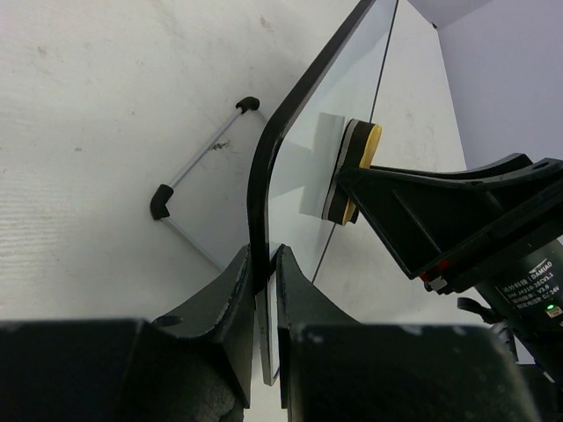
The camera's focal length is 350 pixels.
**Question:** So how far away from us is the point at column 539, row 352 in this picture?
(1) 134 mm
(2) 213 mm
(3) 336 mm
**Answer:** 2

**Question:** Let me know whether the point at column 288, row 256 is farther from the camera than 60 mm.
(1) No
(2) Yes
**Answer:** 2

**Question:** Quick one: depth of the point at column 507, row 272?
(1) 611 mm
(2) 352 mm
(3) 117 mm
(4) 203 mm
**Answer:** 4

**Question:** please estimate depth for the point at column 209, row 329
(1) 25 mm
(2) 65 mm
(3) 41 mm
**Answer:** 2

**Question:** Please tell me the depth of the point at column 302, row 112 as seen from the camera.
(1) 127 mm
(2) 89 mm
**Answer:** 1

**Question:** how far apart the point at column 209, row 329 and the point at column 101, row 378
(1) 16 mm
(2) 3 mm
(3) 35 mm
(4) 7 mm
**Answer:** 3

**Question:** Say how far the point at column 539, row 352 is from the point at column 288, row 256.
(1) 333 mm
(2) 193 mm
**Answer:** 2

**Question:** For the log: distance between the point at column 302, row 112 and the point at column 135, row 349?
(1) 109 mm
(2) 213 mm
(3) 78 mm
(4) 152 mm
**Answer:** 1

